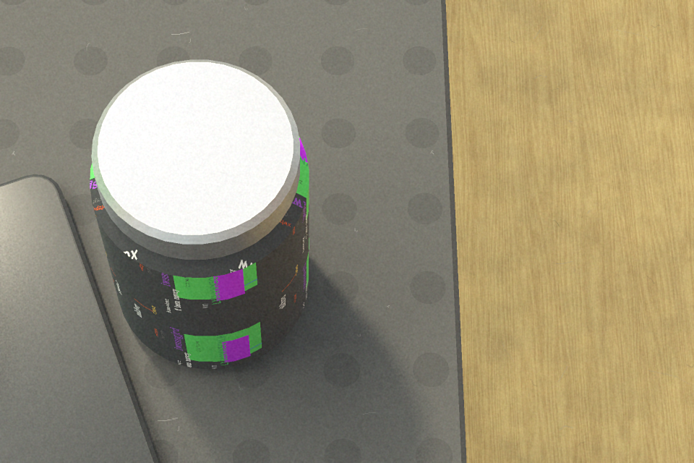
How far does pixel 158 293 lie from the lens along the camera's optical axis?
0.50 meters

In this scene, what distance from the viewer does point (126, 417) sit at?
21.57 inches

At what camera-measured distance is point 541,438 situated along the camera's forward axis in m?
1.49

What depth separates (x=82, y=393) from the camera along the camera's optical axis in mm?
551

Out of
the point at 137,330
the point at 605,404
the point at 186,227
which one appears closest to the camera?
the point at 186,227

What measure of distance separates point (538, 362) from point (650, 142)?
258 mm

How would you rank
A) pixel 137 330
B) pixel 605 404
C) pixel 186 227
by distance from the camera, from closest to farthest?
pixel 186 227 → pixel 137 330 → pixel 605 404

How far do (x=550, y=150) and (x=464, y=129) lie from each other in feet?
0.28

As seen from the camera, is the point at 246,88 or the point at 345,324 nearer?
the point at 246,88

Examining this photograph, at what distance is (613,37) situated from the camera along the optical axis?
166.6 centimetres

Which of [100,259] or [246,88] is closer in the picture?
[246,88]

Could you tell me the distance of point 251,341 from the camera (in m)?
0.54

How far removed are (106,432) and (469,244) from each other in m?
1.04

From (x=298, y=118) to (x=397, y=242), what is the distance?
6.1 cm

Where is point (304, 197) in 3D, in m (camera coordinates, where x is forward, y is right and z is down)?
(0.498, -0.013, -0.010)

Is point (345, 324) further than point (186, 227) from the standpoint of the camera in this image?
Yes

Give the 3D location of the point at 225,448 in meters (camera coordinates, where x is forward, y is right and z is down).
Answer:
(0.553, -0.040, 0.072)

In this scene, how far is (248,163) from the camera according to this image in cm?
48.1

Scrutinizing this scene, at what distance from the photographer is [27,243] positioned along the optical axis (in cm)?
57.4

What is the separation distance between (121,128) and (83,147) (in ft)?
0.39

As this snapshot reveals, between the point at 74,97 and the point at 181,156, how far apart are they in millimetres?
139

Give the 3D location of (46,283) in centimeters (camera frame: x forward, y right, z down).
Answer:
(56.7, -10.3, 1.8)

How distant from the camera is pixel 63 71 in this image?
2.007ft
